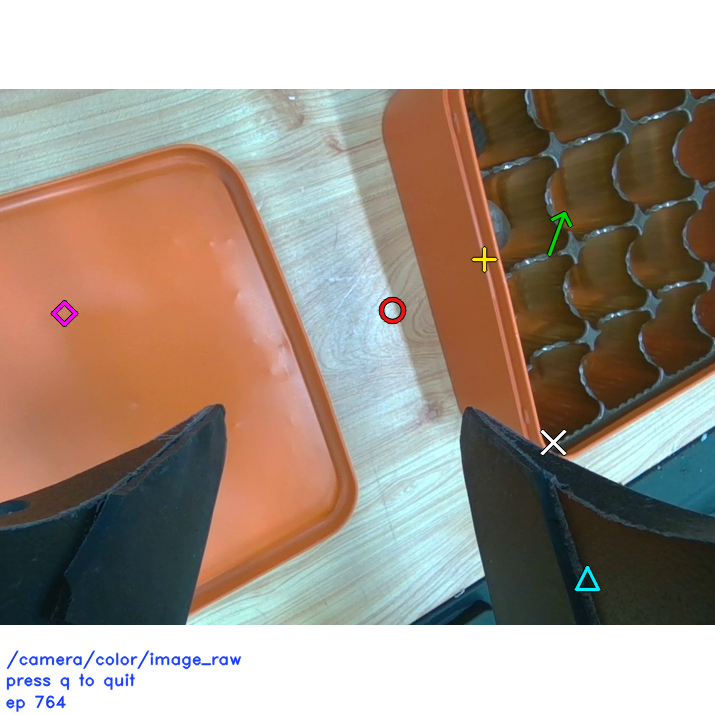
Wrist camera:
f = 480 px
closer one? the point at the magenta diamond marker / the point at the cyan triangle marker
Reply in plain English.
The point at the cyan triangle marker sits closer.
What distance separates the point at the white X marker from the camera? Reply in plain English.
Around 230 millimeters.
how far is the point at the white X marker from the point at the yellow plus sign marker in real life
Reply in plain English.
About 96 millimeters.
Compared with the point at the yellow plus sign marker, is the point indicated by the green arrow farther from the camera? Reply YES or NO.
YES
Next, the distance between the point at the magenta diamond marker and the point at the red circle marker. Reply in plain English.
My estimate is 144 millimeters.
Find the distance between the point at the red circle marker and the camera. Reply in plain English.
243 millimeters or so.
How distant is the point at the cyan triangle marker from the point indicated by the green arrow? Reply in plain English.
Roughly 224 millimeters in a straight line.
